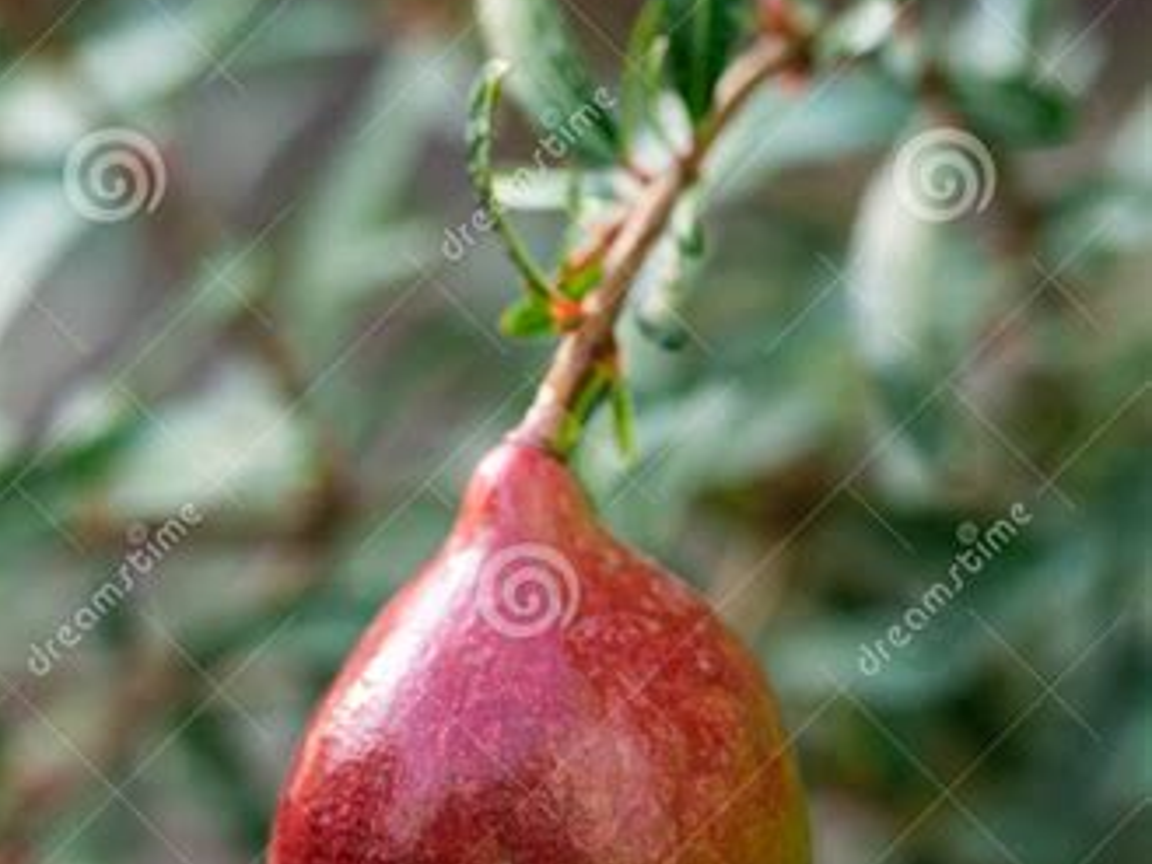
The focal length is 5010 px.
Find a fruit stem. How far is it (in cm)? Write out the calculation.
Location: (642, 239)
Endpoints: (530, 442), (775, 29)
Size in pixels = sqrt((775 - 530)^2 + (442 - 29)^2) = 480 px
True size: about 3.5 cm
Depth = focal length * true size / size in pixels = 5010 * 3.5 / 480 = 36.5 cm
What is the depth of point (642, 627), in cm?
35.1
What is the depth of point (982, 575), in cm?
50.2
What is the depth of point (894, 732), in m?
0.537
